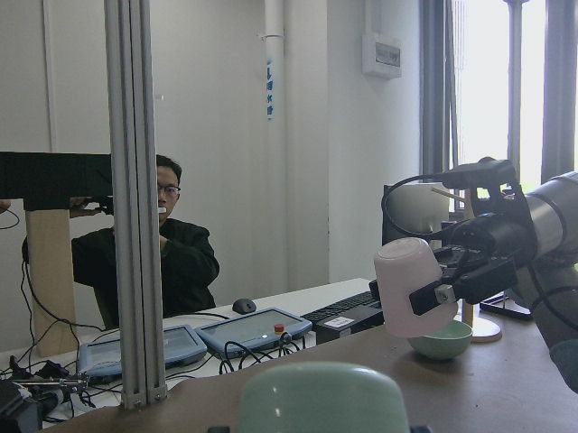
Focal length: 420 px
between the surface at 565,378 and the surface at 273,341 which is further from camera

The surface at 273,341.

between the surface at 388,115 and the surface at 95,371 which is further from camera

The surface at 388,115.

between the surface at 452,130 and the surface at 499,376 which is further from camera

The surface at 452,130.

Estimate the distance from the camera to the surface at 393,23. Roughly is fine.

281 centimeters.

Distance from the surface at 452,130 to the surface at 393,23? Roughly is fine.

91 centimeters.

how far the surface at 273,341 from the surface at 388,115
Roughly is fine.

213 centimeters.

